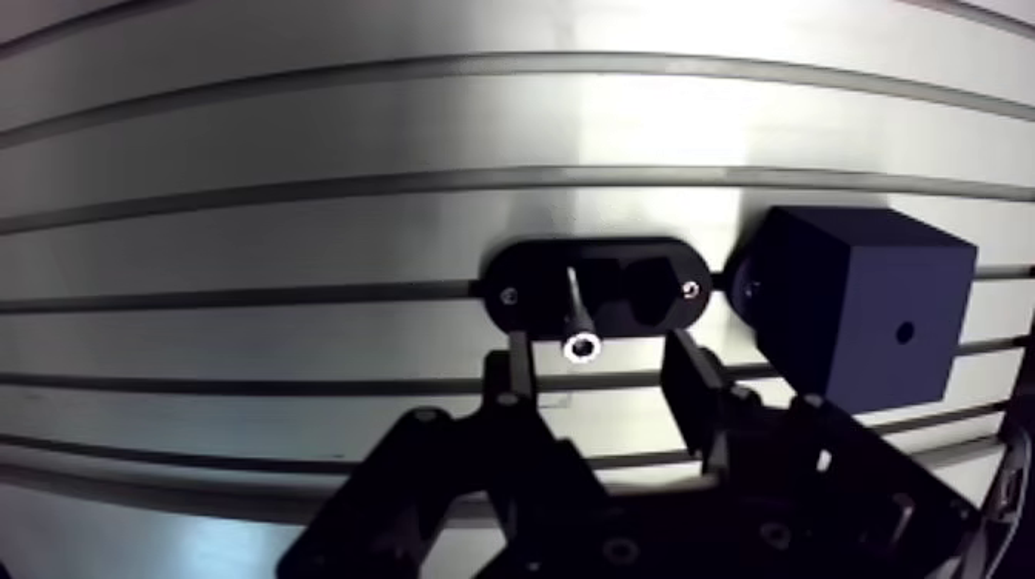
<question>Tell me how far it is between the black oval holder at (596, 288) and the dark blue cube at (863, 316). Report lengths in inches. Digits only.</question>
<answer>4.6</answer>
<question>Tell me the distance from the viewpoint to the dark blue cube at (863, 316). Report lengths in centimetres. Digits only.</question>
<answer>19.9</answer>
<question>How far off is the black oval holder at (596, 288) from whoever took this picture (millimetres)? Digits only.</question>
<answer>258</answer>
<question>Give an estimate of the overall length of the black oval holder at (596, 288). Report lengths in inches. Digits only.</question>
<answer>4.1</answer>
